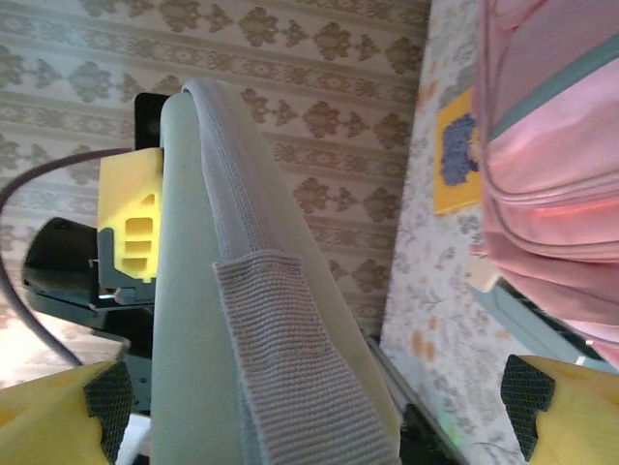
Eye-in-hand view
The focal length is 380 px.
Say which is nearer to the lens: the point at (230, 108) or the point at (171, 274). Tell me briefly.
Pretty sure it's the point at (171, 274).
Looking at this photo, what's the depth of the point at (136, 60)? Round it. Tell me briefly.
About 65 centimeters from the camera.
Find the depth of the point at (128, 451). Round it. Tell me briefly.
The camera is 34 centimeters from the point at (128, 451).
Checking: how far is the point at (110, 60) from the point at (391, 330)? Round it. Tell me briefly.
Somewhere around 67 centimeters.
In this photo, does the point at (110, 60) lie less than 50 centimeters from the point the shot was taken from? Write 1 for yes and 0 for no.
0
